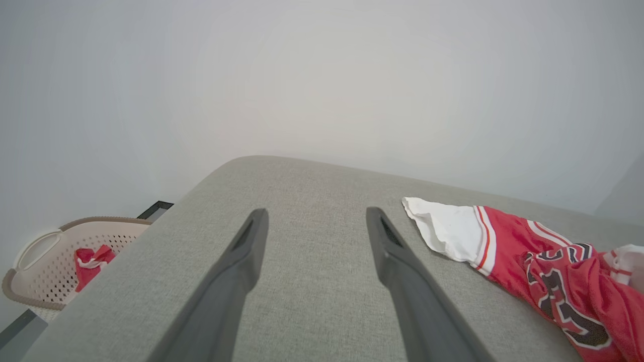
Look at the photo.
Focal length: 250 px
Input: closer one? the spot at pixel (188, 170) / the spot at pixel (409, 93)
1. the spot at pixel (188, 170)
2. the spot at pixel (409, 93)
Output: 2
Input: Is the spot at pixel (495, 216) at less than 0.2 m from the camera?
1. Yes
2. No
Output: 2
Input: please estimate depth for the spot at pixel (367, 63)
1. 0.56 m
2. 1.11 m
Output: 1
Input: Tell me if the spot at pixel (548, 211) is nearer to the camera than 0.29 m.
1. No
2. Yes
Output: 1
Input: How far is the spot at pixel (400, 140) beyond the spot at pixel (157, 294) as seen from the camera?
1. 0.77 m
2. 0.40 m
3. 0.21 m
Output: 2
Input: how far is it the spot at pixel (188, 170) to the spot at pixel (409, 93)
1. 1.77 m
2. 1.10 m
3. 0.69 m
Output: 3
